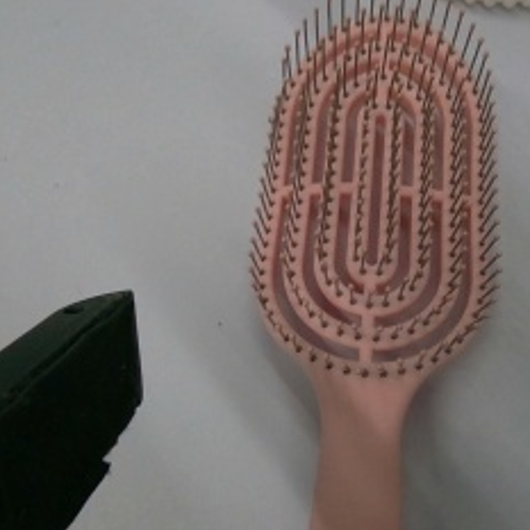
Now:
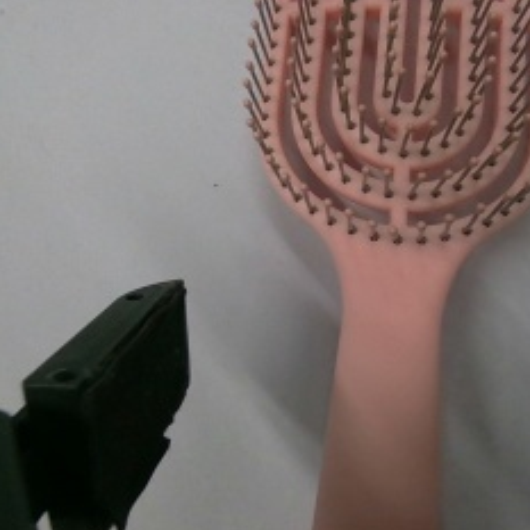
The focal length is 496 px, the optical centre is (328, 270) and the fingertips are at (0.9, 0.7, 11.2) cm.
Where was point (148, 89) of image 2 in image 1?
[169, 250]
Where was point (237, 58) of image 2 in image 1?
[243, 236]
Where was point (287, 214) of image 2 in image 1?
[278, 353]
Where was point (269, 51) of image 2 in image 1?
[266, 222]
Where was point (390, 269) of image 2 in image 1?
[359, 396]
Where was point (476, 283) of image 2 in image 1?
[428, 408]
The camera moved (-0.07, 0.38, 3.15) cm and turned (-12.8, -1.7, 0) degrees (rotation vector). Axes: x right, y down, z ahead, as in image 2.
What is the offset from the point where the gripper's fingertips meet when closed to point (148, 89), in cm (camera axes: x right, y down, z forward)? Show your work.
Same point in image 1: (169, 250)
Lens distortion: small
Corrected for the turn = (169, 250) rotated by (12.8, 1.7, 0) degrees = (180, 137)
Shift in y = 137 − 89 = 48 px
Pixels from centre = 137 − 270 = -133 px
Depth = (focal length × move down − pixels from centre × move ahead) ÷ shift = (496 × 0.38 − (-133) × 3.15) ÷ 48 = (188.48 − (-418.95)) ÷ 48 = 607.43 ÷ 48 = 12.7 cm
Right of the camera = (x − centre x) × depth ÷ focal length = (148 − 328) × 12.7 ÷ 496 = -4.6 cm
Down from the camera = (y − centre y) × depth ÷ focal length = (89 − 270) × 12.7 ÷ 496 = -4.6 cm
Offset = (right, down, depth) − fingertips = (-4.6, -4.6, 12.7) − (0.9, 0.7, 11.2) = (-5.5, -5.3, 1.5) cm
Between the fingers? no
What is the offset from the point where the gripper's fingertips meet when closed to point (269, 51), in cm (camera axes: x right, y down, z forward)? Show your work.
Same point in image 1: (266, 222)
Lens distortion: small
Corrected for the turn = (266, 222) rotated by (12.8, 1.7, 0) degrees = (278, 106)
Shift in y = 106 − 51 = 55 px
Pixels from centre = 106 − 270 = -164 px
Depth = (focal length × move down − pixels from centre × move ahead) ÷ shift = (496 × 0.38 − (-164) × 3.15) ÷ 55 = (188.48 − (-516.6)) ÷ 55 = 705.08 ÷ 55 = 12.8 cm
Right of the camera = (x − centre x) × depth ÷ focal length = (269 − 328) × 12.8 ÷ 496 = -1.5 cm
Down from the camera = (y − centre y) × depth ÷ focal length = (51 − 270) × 12.8 ÷ 496 = -5.7 cm
Offset = (right, down, depth) − fingertips = (-1.5, -5.7, 12.8) − (0.9, 0.7, 11.2) = (-2.4, -6.4, 1.6) cm
Between the fingers? no
